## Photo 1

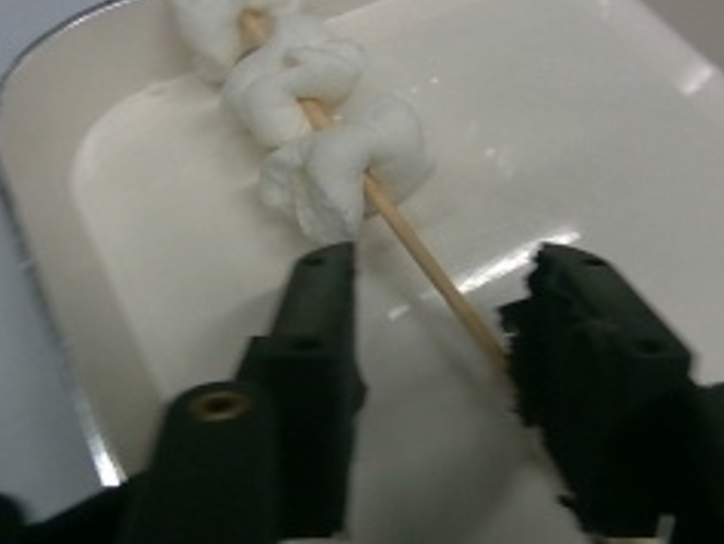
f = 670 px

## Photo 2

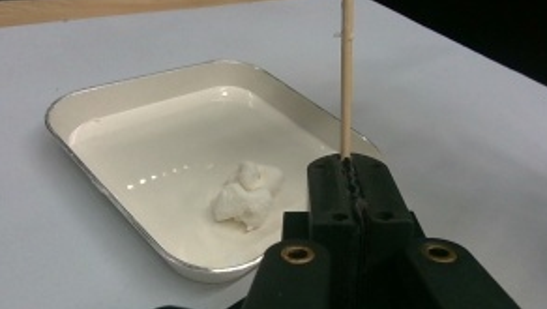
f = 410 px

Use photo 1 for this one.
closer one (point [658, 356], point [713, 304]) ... point [658, 356]
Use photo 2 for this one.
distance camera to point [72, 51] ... 12.3 in
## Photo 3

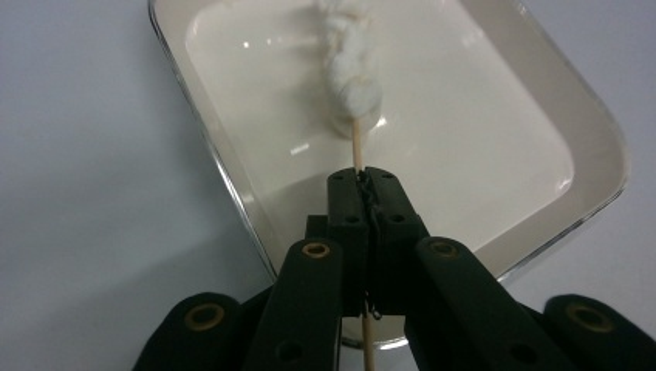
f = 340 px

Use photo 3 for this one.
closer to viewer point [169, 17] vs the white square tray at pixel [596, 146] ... point [169, 17]
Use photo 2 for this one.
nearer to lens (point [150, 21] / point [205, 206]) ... point [205, 206]
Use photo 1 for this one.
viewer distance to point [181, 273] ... 4.8 in
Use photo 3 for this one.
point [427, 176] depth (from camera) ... 5.1 in
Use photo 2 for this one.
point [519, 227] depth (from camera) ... 9.8 in
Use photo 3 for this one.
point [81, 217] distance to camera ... 4.0 in
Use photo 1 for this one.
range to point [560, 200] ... 5.1 in
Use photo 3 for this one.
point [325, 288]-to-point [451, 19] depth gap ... 4.0 in
